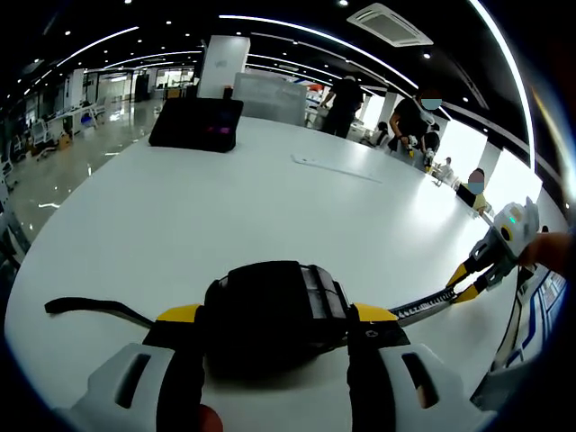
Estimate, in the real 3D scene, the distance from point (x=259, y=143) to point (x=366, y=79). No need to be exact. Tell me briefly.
That's roughly 678 cm.

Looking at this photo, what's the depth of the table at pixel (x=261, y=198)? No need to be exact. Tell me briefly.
Looks like 30 cm.

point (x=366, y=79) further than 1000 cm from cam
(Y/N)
N.

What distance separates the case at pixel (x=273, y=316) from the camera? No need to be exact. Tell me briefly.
7 cm from the camera.

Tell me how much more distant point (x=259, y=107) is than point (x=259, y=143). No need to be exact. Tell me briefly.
By about 48 cm.

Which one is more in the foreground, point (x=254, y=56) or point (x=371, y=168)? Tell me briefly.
Point (x=371, y=168).

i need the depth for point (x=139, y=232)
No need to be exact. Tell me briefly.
Roughly 18 cm from the viewpoint.

